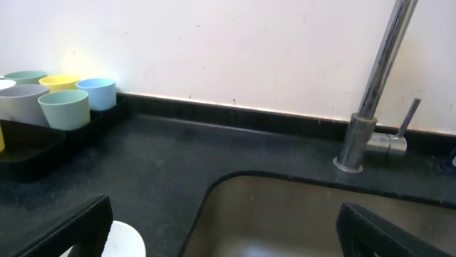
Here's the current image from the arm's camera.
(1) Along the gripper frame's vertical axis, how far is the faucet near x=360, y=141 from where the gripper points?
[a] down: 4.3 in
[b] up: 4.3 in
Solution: a
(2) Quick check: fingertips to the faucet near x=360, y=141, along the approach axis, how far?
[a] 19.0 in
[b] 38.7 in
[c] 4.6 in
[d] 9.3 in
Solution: d
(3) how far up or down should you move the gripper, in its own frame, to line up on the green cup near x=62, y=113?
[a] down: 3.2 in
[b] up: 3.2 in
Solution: a
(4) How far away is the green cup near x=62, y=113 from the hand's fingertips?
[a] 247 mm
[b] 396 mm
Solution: b
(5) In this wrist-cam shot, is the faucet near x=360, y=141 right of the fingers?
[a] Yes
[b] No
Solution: a
